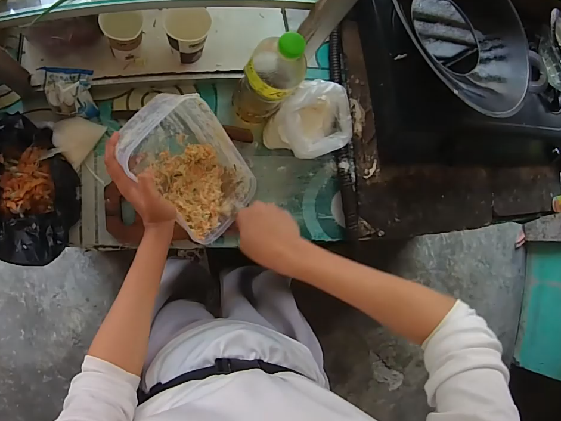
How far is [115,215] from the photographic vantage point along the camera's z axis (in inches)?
21.86

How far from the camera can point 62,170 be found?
500 millimetres

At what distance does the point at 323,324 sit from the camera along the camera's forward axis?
1.74 m

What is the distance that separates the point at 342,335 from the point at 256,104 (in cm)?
141.8

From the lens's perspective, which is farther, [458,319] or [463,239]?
[463,239]

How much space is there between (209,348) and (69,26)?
1.635 ft

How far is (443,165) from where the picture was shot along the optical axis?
2.499 feet

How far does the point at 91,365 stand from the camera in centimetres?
33.9

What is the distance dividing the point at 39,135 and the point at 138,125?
212 millimetres

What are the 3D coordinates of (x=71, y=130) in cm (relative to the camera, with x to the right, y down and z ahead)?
(-33.3, -12.8, 51.1)

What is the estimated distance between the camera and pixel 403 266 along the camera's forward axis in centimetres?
175.8

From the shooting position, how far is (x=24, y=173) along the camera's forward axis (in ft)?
1.54

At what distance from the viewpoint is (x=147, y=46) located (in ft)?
1.81

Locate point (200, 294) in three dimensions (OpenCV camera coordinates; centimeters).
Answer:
(-27.0, 29.8, 124.8)

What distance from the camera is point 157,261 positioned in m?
0.43

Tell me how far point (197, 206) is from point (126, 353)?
239mm

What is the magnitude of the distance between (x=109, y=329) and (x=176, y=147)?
0.909 ft

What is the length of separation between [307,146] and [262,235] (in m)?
0.19

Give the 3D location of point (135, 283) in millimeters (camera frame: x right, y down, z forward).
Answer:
(-168, 91, 408)
